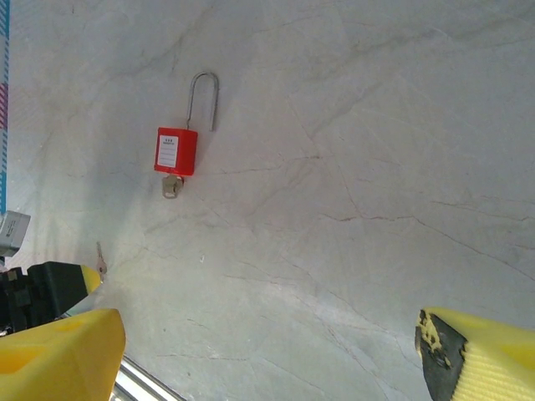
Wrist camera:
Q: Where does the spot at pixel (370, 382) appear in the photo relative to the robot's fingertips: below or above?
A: The spot at pixel (370, 382) appears below the robot's fingertips in the photo.
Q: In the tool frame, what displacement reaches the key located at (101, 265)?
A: Shift 22.1 centimeters to the left, 19.9 centimeters down and 28.8 centimeters forward.
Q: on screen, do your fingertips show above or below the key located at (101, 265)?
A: In the camera image, the fingertips are below the key located at (101, 265).
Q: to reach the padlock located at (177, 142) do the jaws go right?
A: No.
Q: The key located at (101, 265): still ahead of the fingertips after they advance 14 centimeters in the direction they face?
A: Yes.
